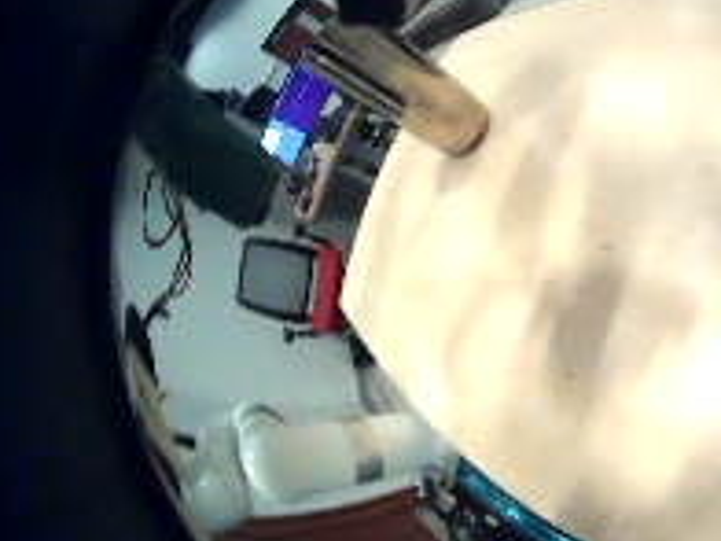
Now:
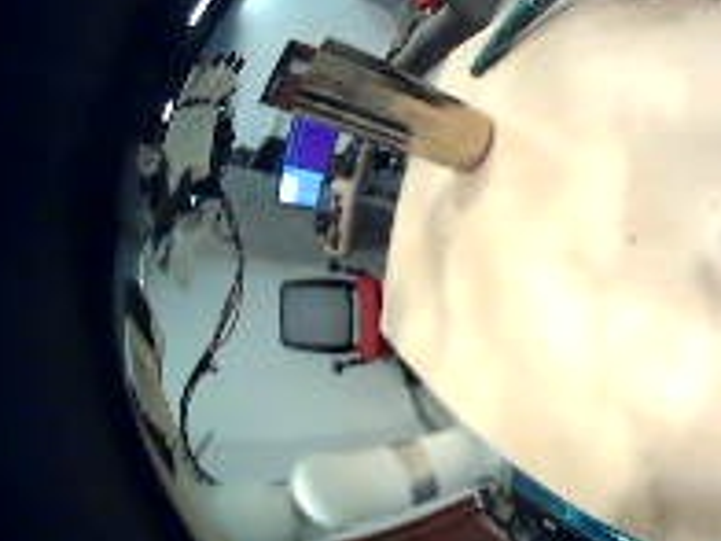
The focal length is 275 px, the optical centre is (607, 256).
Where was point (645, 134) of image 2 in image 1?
[634, 152]
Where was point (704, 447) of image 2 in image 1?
[651, 455]
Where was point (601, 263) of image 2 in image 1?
[573, 267]
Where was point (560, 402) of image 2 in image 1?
[515, 398]
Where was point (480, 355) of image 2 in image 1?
[439, 342]
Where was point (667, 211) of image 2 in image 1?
[643, 228]
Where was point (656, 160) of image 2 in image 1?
[640, 178]
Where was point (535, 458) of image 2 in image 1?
[483, 451]
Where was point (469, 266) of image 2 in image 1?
[441, 252]
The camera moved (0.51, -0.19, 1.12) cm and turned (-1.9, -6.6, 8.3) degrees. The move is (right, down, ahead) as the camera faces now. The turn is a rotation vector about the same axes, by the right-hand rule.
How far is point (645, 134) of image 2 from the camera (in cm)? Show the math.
Match in image 1: (634, 152)
Lens distortion: small
With the camera's turn undone = (634, 152) rotated by (1.9, 6.6, -8.3) degrees = (650, 135)
Shift in x = 650 - 645 = 5 px, too small to triangulate
Estimated depth ~ 26.3 cm
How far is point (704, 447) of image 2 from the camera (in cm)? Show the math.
Match in image 1: (651, 455)
Lens distortion: too large to triangulate
Estimated depth ~ 19.7 cm
